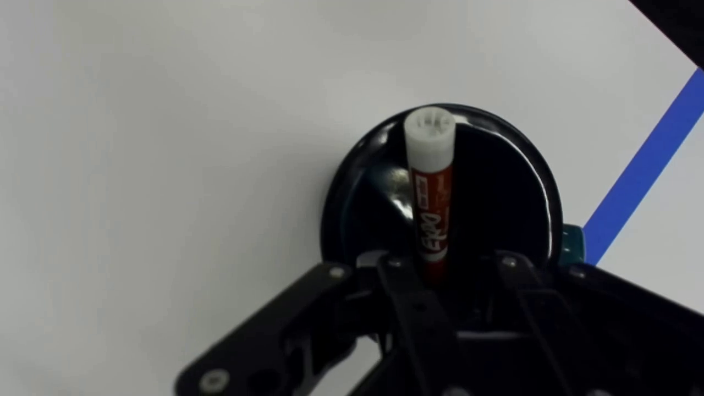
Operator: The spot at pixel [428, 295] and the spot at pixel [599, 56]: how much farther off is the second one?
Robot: 0.18 m
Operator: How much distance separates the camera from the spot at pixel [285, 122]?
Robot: 0.25 m
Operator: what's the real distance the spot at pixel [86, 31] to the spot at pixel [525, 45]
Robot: 0.27 m
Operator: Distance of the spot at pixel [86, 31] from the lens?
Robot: 0.23 m
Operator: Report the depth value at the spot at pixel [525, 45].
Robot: 0.27 m
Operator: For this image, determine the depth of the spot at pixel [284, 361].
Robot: 0.09 m
